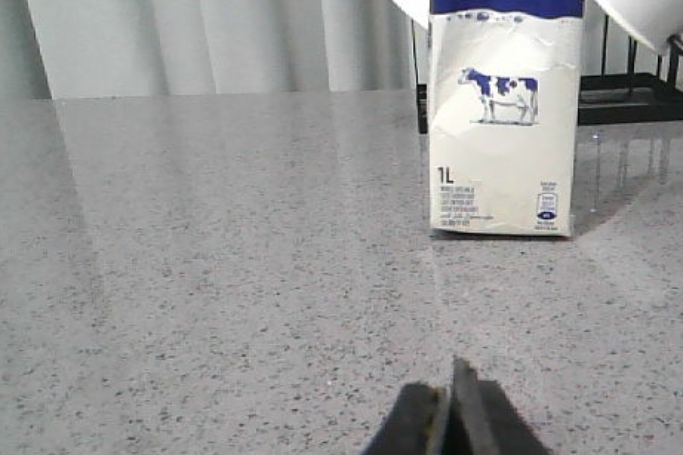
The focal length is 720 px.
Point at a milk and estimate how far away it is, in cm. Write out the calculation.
Pixel: (507, 5)
Edge pixels: (430, 84), (578, 87)
Size in pixels = √((578 − 430)² + (87 − 84)²) = 148 px
Physical size ≈ 7.0 cm
Distance from the camera = focal length × physical size / size in pixels = 720 × 7.0 / 148 = 34.1 cm
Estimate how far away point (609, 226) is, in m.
0.397
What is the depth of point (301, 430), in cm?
24.6
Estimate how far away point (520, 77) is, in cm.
34.3
